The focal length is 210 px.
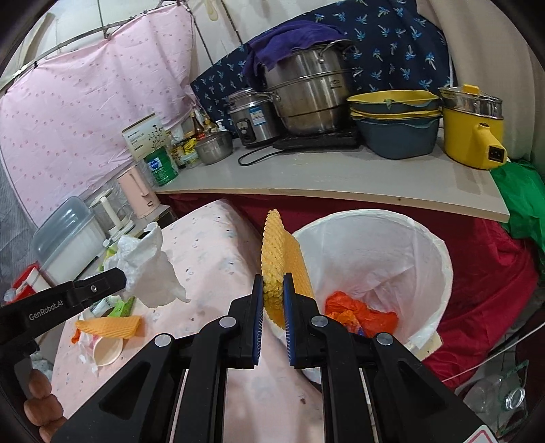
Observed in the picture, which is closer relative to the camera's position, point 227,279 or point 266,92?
point 227,279

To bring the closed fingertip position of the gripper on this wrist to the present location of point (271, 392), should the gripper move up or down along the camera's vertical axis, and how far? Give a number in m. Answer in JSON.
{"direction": "down", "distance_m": 0.127}

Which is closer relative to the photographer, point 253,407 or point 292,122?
point 253,407

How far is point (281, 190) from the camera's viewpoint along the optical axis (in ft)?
1.474

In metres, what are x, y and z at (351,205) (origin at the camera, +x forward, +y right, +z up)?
(0.393, 0.150, 0.046)

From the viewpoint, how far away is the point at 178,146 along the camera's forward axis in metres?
1.070

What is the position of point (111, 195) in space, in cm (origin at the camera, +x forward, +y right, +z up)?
(75.8, -75.6, 15.8)

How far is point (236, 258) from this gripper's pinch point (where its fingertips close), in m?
0.238

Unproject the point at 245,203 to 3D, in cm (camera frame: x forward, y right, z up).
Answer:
(70.5, -9.5, 8.6)

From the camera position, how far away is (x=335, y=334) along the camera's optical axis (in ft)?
0.225

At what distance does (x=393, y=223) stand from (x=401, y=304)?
0.170 meters

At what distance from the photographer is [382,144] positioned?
1.297 ft

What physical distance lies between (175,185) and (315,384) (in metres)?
0.892

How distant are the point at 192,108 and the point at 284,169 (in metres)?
1.117

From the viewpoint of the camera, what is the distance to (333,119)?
52.3 centimetres

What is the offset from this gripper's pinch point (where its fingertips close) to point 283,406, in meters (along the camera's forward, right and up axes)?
(0.021, 0.008, -0.134)

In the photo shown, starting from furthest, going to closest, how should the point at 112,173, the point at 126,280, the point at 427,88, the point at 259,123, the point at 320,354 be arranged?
the point at 112,173
the point at 259,123
the point at 427,88
the point at 126,280
the point at 320,354

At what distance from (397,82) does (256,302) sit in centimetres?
84.7

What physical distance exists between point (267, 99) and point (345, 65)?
1.192 ft

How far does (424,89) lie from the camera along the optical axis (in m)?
0.437

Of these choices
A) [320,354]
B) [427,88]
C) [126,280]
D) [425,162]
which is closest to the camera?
[320,354]

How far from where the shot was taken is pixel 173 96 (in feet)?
3.325

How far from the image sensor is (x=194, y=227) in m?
0.504

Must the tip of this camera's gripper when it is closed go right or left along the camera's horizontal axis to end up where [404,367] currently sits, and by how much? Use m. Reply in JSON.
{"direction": "right", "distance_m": 0.043}

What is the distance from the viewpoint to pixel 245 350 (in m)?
0.066

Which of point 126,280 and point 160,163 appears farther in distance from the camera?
point 160,163

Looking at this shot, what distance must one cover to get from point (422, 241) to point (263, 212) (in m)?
0.523
